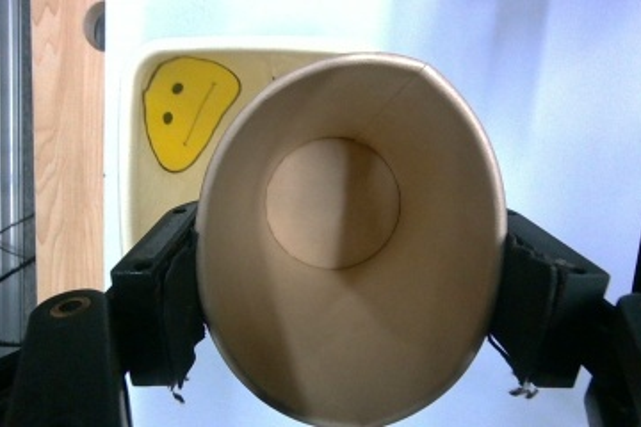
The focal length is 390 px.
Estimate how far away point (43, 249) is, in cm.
44.0
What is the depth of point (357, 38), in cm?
34.6
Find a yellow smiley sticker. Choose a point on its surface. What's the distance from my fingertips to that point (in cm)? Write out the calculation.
Where the fingertips would meet: pixel (335, 239), depth ≈ 11.4 cm
Yellow smiley sticker: pixel (191, 93), depth ≈ 26.2 cm
Forward = object depth − fingertip depth = 26.2 − 11.4 = 14.8 cm
Right of the fingertips ≈ -8.5 cm
Down from the fingertips ≈ -8.9 cm
Distance = √(forward² + right² + down²) = √(14.8² + (-8.5)² + (-8.9)²) = 19.2 cm
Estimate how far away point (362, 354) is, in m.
0.091
